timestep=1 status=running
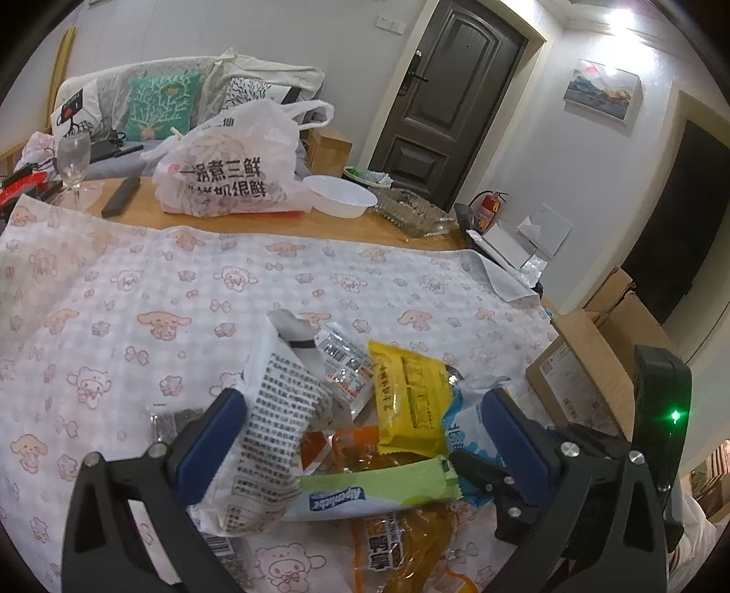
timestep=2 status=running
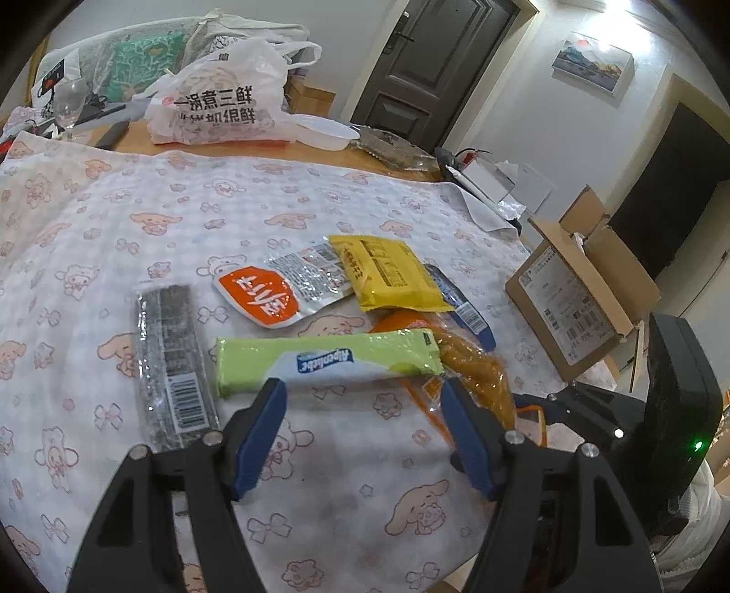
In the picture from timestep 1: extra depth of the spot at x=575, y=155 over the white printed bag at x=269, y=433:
1142 mm
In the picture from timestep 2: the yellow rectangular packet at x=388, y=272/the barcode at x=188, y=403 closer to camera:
the barcode
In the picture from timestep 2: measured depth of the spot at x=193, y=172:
255 mm
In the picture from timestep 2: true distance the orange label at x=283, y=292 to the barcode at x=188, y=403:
100 mm
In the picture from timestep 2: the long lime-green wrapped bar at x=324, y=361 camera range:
146 mm
